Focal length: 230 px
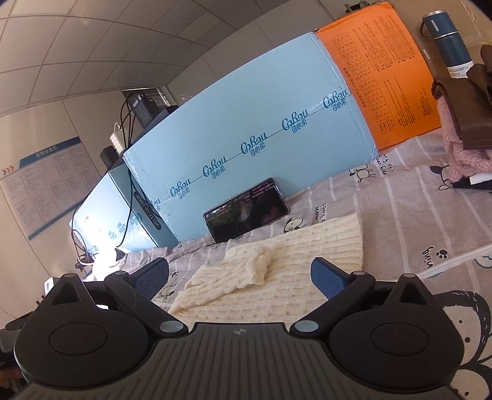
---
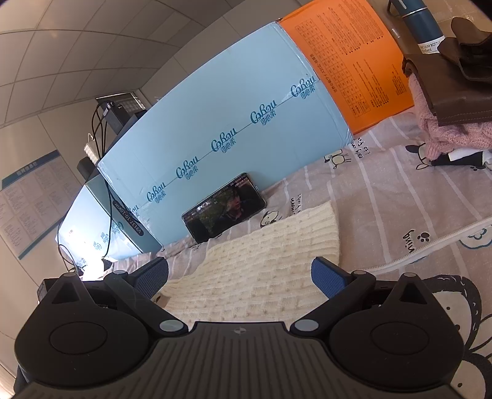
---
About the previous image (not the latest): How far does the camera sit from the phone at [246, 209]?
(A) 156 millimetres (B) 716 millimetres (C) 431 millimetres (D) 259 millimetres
(C) 431 millimetres
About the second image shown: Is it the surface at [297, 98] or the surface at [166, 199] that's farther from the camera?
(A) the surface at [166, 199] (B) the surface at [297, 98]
(A) the surface at [166, 199]
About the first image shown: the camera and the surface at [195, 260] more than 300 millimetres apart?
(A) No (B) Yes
(B) Yes
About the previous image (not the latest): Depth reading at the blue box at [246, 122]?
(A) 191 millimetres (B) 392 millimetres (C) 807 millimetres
(B) 392 millimetres
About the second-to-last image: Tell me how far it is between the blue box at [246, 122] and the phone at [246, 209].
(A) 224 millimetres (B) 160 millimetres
(B) 160 millimetres
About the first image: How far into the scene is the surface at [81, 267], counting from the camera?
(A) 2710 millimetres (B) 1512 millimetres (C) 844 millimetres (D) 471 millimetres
(C) 844 millimetres
